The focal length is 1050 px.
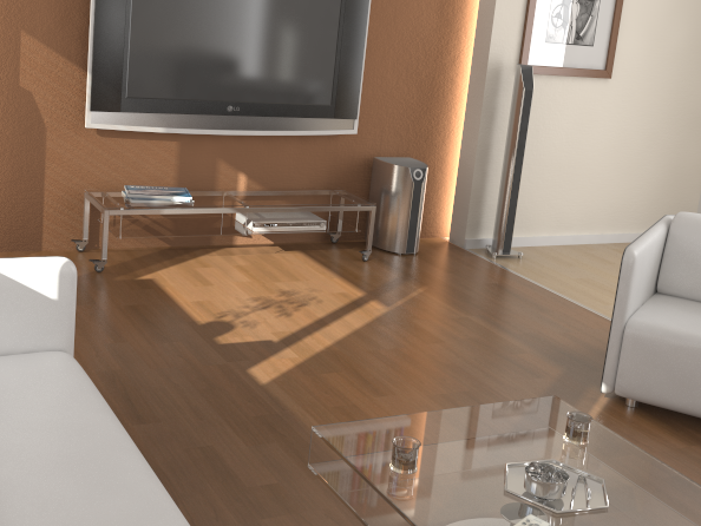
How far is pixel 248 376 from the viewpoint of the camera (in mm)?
4160

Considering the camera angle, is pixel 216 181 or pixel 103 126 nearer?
pixel 103 126

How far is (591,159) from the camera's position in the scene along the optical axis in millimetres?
6810

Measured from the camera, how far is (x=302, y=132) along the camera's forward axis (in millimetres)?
5959

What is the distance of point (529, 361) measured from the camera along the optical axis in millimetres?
4663

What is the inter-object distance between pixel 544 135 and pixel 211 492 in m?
4.01

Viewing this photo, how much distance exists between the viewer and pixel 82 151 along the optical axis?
5.48 meters

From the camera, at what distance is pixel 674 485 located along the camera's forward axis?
2933mm

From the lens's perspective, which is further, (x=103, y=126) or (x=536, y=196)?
(x=536, y=196)

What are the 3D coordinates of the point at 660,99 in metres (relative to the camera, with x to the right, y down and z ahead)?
(2.07, -1.09, 6.94)

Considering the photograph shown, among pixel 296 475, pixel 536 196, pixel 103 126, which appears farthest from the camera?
pixel 536 196

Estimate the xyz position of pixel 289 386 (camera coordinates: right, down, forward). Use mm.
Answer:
(-237, 480, 4110)

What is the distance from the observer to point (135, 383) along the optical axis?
3.98 metres

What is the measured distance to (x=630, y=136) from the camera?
6.91m

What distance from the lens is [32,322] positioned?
3.16 metres

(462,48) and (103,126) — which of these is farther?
(462,48)

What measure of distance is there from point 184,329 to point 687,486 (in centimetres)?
238

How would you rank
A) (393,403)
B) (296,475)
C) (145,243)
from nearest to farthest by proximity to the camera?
(296,475) → (393,403) → (145,243)

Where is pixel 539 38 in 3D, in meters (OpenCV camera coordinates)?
(1.16, -1.37, 6.33)

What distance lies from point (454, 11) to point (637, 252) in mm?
2708

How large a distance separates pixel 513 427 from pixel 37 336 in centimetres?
147

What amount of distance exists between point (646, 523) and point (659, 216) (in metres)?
4.84

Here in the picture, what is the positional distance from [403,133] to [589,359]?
2.16m
